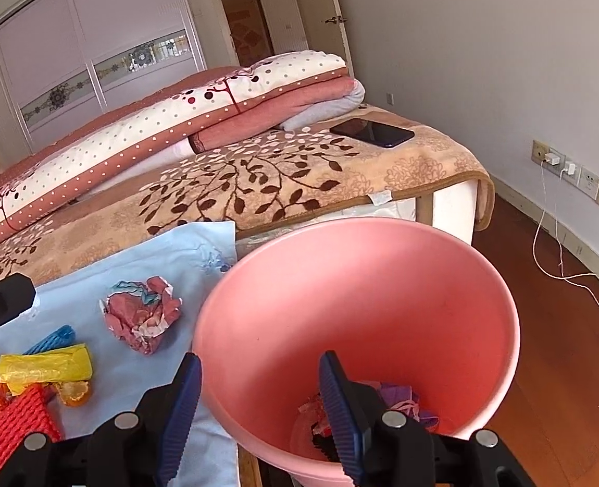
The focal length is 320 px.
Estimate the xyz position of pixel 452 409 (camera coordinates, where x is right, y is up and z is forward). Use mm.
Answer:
(154, -153, 256)

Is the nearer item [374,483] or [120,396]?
[374,483]

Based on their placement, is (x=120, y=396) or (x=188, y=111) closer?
(x=120, y=396)

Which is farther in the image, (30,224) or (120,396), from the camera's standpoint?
(30,224)

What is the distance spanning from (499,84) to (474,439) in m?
1.48

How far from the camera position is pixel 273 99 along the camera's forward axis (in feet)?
1.98

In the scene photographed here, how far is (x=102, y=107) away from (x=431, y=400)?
2.85 m

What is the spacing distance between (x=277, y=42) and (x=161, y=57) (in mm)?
1462

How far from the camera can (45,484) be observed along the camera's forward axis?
0.04 m

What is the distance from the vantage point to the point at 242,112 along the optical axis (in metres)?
0.60

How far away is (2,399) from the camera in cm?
17.4

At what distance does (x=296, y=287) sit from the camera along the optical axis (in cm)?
30.3

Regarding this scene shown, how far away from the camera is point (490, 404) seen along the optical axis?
124mm

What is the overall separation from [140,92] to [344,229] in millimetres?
2583

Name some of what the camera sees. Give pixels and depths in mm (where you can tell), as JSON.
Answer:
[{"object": "pink bucket", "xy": [369, 301], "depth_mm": 318}, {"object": "charger cable", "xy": [562, 277]}, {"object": "wooden floor", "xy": [577, 420]}]

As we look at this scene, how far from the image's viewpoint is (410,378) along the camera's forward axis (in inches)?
13.05

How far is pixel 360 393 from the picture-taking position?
8.9cm

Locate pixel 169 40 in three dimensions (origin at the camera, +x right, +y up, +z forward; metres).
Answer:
(-0.946, 1.636, 2.008)
